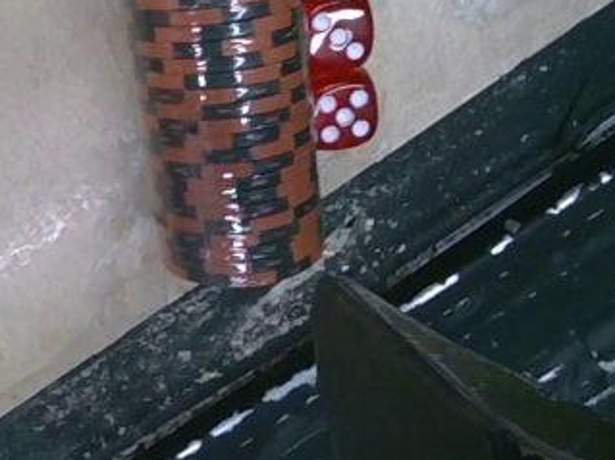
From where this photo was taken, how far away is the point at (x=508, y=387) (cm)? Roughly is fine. 10 centimetres
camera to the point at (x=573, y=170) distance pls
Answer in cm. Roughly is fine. 25 centimetres
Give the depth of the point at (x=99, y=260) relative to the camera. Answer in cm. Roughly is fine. 22 centimetres
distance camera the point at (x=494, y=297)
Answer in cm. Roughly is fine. 26 centimetres
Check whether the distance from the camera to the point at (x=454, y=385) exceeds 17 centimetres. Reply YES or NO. NO
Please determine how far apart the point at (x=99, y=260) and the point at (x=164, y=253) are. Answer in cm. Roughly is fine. 3 centimetres
